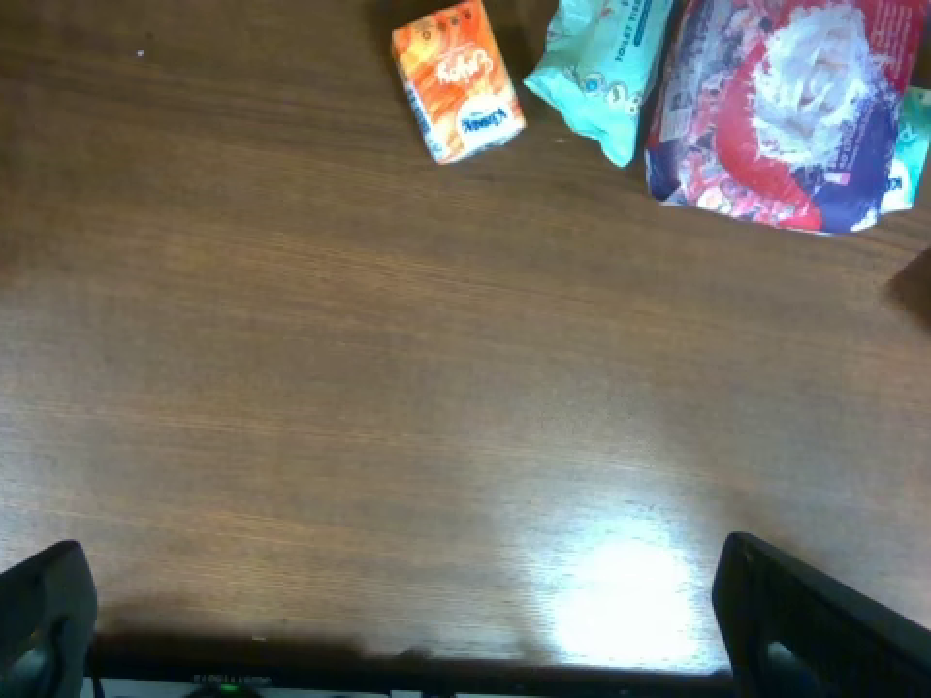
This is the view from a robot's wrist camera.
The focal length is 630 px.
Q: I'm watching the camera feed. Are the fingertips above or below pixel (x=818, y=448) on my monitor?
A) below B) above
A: A
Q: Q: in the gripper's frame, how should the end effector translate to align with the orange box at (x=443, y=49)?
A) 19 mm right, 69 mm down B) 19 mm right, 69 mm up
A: B
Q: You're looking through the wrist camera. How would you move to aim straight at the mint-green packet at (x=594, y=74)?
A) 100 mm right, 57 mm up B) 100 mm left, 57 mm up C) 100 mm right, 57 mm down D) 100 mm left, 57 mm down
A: A
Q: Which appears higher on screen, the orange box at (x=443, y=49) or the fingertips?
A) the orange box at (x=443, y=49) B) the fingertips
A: A
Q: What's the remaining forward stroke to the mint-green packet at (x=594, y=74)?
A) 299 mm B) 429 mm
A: A
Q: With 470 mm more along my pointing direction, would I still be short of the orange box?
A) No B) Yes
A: A
